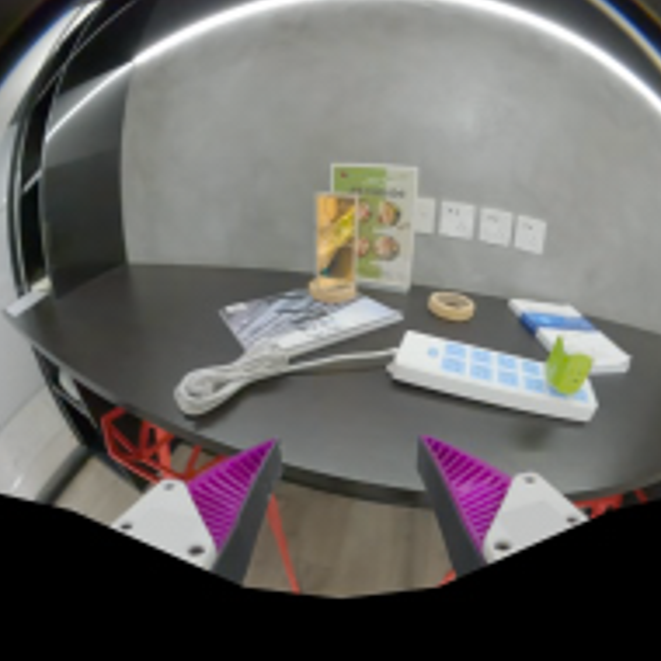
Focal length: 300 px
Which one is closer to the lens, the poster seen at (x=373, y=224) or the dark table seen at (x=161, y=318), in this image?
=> The dark table
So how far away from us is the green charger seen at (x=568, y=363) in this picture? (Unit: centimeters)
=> 28.8 centimeters
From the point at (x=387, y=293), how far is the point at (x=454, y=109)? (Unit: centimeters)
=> 51.0 centimeters
